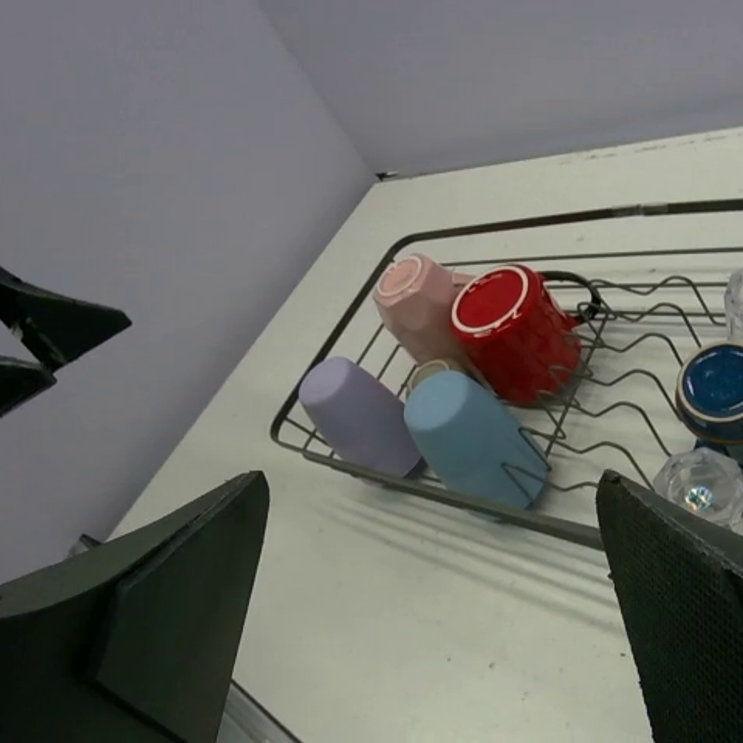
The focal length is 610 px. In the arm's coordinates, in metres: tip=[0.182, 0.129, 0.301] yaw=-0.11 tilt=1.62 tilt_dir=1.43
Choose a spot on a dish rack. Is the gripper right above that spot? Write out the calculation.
Dish rack: pixel (610, 418)
Going straight down, the gripper lands at: (708, 722)
Gap right in the picture ≈ -0.012 m
Gap up in the picture ≈ 0.220 m
Picture right, in the arm's axes = (cos(yaw), sin(yaw)) = (cos(-0.11), sin(-0.11)) = (0.994, -0.110)
Picture up, in the arm's axes = (-sin(yaw), cos(yaw)) = (0.110, 0.994)
Move = gap right × picture right + gap up × picture up = -0.012 × (0.994, -0.110) + 0.220 × (0.110, 0.994) = (0.012, 0.220) m
New position = tip + move = (0.182, 0.129) + (0.012, 0.220) = (0.194, 0.349) m
Distance to move = √(0.012² + 0.220²) = 0.220 m
Lined up (within 0.02 m)? 0.220 ≥ 0.02, so no
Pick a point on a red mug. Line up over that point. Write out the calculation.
Red mug: pixel (513, 333)
Going straight down, the gripper lands at: (708, 722)
Gap right in the picture ≈ -0.049 m
Gap up in the picture ≈ 0.252 m
Picture right, in the arm's axes = (cos(yaw), sin(yaw)) = (cos(-0.11), sin(-0.11)) = (0.994, -0.110)
Picture up, in the arm's axes = (-sin(yaw), cos(yaw)) = (0.110, 0.994)
Move = gap right × picture right + gap up × picture up = -0.049 × (0.994, -0.110) + 0.252 × (0.110, 0.994) = (-0.021, 0.256) m
New position = tip + move = (0.182, 0.129) + (-0.021, 0.256) = (0.161, 0.385) m
Distance to move = √((-0.021)² + 0.256²) = 0.257 m
Lined up before moving (within 0.02 m)? 0.257 ≥ 0.02, so no
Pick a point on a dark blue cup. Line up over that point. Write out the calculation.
Dark blue cup: pixel (740, 406)
Going straight down, the gripper lands at: (708, 722)
Gap right in the picture ≈ 0.076 m
Gap up in the picture ≈ 0.124 m
Picture right, in the arm's axes = (cos(yaw), sin(yaw)) = (cos(-0.11), sin(-0.11)) = (0.994, -0.110)
Picture up, in the arm's axes = (-sin(yaw), cos(yaw)) = (0.110, 0.994)
Move = gap right × picture right + gap up × picture up = 0.076 × (0.994, -0.110) + 0.124 × (0.110, 0.994) = (0.089, 0.115) m
New position = tip + move = (0.182, 0.129) + (0.089, 0.115) = (0.271, 0.244) m
Distance to move = √(0.089² + 0.115²) = 0.145 m
Lined up before moving (within 0.02 m)? 0.145 ≥ 0.02, so no
